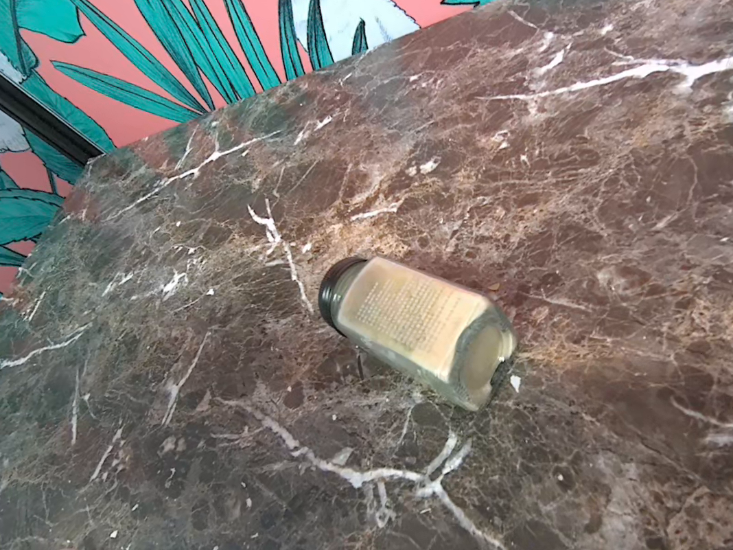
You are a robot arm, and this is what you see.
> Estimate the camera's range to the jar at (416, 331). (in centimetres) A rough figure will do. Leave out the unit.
20
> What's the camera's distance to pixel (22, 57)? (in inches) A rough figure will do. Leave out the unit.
30
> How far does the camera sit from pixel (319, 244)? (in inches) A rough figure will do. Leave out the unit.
14
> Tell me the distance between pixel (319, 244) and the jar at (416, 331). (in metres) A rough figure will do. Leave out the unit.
0.18
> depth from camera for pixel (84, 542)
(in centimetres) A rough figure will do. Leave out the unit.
35
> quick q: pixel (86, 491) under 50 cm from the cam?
Yep
